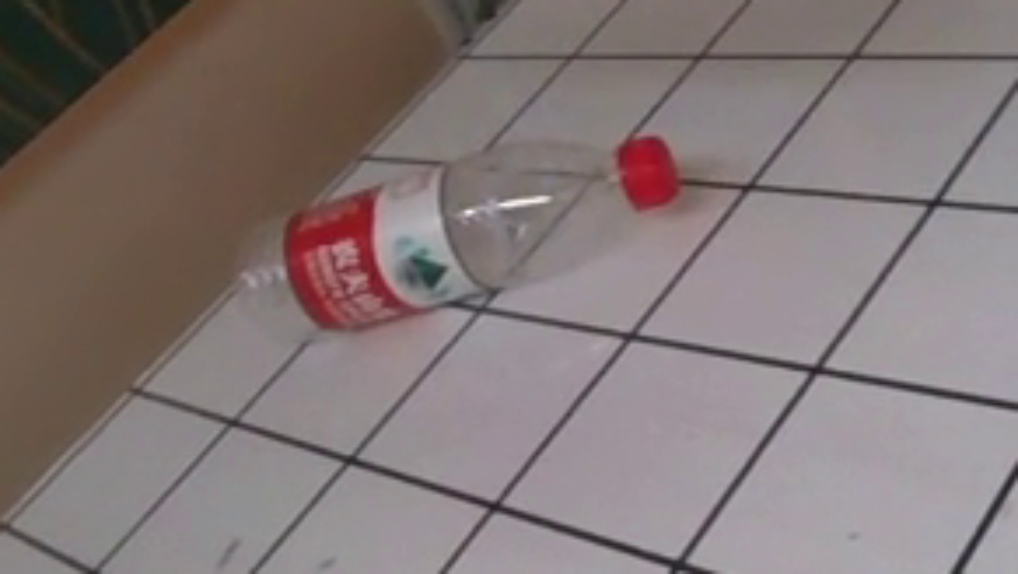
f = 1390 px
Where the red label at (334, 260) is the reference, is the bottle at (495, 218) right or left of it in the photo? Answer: right
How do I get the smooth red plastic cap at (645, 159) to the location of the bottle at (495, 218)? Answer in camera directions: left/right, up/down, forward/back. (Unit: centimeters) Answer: left 6.9 centimetres, down 2.3 centimetres, forward 2.0 centimetres
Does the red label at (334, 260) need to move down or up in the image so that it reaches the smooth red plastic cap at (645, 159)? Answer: up
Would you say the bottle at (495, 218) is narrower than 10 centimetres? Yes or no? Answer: yes
